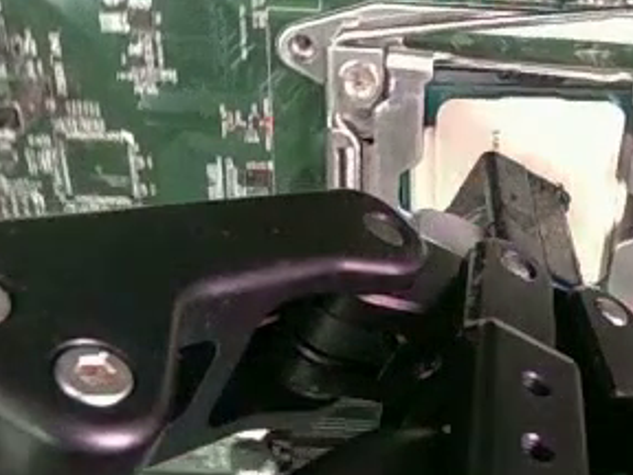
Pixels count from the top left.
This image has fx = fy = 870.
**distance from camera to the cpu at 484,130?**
17.7 centimeters.

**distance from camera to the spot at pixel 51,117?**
19.9 centimeters.

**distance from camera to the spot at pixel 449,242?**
13.5 centimeters.

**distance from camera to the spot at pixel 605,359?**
11.3 centimeters.

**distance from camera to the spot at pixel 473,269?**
12.4 centimeters.

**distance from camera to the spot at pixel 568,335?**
12.4 centimeters.

